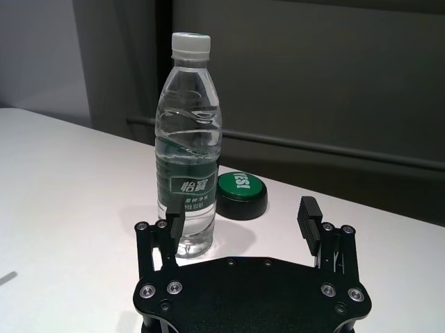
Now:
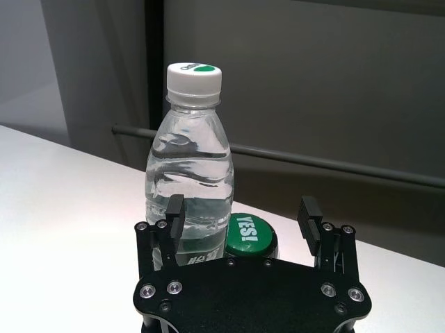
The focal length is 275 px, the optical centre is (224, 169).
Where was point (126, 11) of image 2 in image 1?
[138, 14]
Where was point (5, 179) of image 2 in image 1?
[42, 152]
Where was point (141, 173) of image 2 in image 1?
[153, 148]
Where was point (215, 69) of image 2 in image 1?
[205, 36]
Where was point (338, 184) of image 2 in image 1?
[335, 169]
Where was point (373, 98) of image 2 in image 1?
[363, 86]
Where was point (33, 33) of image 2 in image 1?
[63, 33]
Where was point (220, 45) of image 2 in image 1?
[222, 42]
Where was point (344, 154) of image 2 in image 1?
[339, 140]
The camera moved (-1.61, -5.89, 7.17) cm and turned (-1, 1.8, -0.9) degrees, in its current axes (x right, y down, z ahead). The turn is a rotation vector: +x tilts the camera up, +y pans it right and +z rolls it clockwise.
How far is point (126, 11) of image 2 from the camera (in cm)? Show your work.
Match in image 1: (138, 14)
Lens distortion: small
Without the rotation = (138, 14) rotated by (1, -1.8, 0.9) degrees = (130, 5)
Parallax in y = 5 − 11 = -6 px, too small to triangulate
Depth by eye ≈ 63.4 cm
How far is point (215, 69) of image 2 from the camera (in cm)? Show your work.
Match in image 1: (205, 36)
Lens distortion: small
Without the rotation = (205, 36) rotated by (1, -1.8, 0.9) degrees = (198, 29)
Parallax in y = 29 − 69 = -40 px
Pixels from centre = 29 − 169 = -140 px
Depth = (focal length × move down − pixels from centre × move ahead) ÷ parallax = (275 × (-5.89) − (-140) × 7.17) ÷ (-40) = (-1619.75 − (-1003.8)) ÷ (-40) = -615.95 ÷ (-40) = 15.4 cm
